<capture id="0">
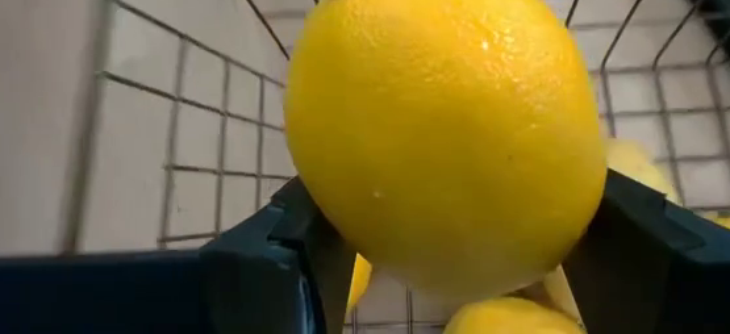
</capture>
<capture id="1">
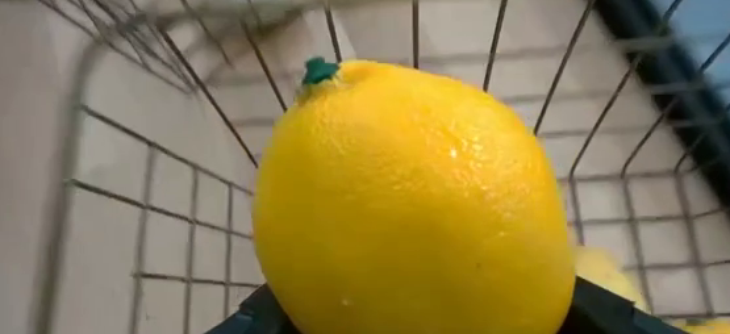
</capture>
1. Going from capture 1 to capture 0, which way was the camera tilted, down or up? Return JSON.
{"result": "down"}
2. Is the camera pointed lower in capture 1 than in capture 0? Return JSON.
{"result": "no"}
